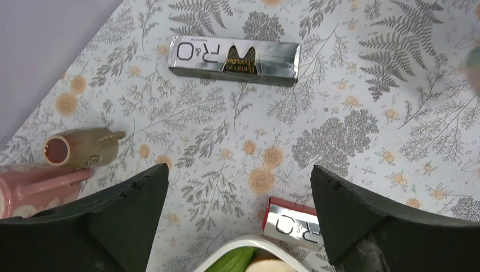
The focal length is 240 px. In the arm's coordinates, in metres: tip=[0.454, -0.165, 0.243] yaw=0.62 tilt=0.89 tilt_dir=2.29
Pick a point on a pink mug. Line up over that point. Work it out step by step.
Pink mug: at (39, 187)
Spot straight below the gripper: (258, 152)
Error right in the image: about -0.298 m
Error up in the image: about -0.047 m
Image right, in the arm's axes = (cos(yaw), sin(yaw)) = (cos(0.62), sin(0.62)) = (0.814, 0.581)
Image up, in the arm's axes = (-sin(yaw), cos(yaw)) = (-0.581, 0.814)
Move = error right * image right + error up * image up = -0.298 * (0.814, 0.581) + (-0.047) * (-0.581, 0.814) = (-0.215, -0.211) m
New position = tip + move = (0.454, -0.165) + (-0.215, -0.211) = (0.239, -0.376) m
Distance to move = sqrt((-0.215)^2 + (-0.211)^2) = 0.301 m
Already lined up (within 0.02 m)? 0.301 >= 0.02, so no
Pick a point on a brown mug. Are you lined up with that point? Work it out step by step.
Brown mug: at (80, 148)
Spot straight below the gripper: (258, 152)
Error right in the image: about -0.242 m
Error up in the image: about 0.007 m
Image right, in the arm's axes = (cos(yaw), sin(yaw)) = (cos(0.62), sin(0.62)) = (0.814, 0.581)
Image up, in the arm's axes = (-sin(yaw), cos(yaw)) = (-0.581, 0.814)
Move = error right * image right + error up * image up = -0.242 * (0.814, 0.581) + 0.007 * (-0.581, 0.814) = (-0.201, -0.135) m
New position = tip + move = (0.454, -0.165) + (-0.201, -0.135) = (0.253, -0.300) m
Distance to move = sqrt((-0.201)^2 + (-0.135)^2) = 0.242 m
Lined up (within 0.02 m)? 0.242 >= 0.02, so no
